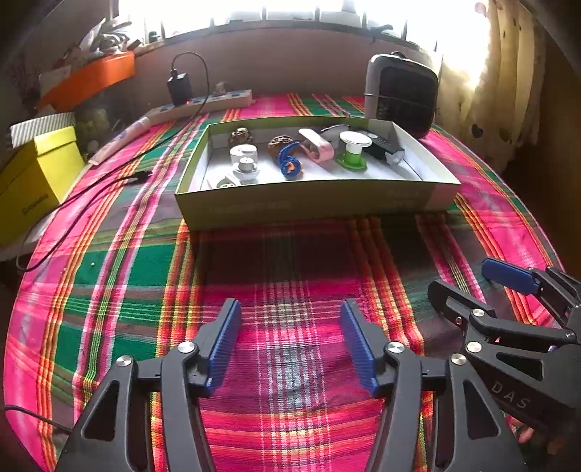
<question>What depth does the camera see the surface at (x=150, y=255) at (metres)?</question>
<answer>0.149</answer>
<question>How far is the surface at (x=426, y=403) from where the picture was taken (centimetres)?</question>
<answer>8.4</answer>
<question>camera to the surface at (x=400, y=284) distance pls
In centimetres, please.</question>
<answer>13.5</answer>
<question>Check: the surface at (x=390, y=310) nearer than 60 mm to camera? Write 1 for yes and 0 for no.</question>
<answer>0</answer>
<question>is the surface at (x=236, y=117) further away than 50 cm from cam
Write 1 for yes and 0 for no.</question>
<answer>0</answer>
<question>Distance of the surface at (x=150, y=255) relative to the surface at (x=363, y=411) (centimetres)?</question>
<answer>17.5</answer>
